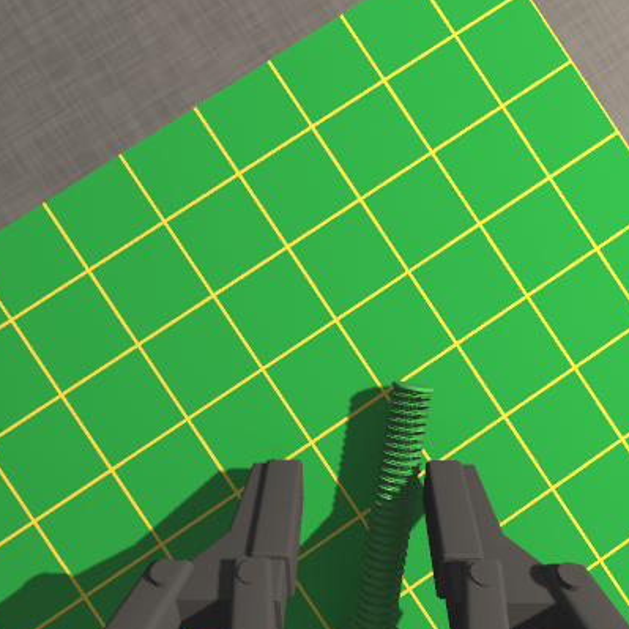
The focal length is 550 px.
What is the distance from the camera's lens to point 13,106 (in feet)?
0.439

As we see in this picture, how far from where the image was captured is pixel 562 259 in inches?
5.20

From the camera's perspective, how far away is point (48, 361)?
0.133m

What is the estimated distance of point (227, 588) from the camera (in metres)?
0.098

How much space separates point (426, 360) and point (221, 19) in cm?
9.6

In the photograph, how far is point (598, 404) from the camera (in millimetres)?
132

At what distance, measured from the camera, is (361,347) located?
13.3 cm

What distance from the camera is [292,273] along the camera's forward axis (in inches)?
5.23

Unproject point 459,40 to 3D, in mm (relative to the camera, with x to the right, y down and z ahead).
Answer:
(36, -68, 132)

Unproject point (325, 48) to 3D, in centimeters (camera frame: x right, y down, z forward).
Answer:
(0.3, -6.5, 13.3)

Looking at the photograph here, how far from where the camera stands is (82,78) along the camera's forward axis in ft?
0.438

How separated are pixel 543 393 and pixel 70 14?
14.6 centimetres
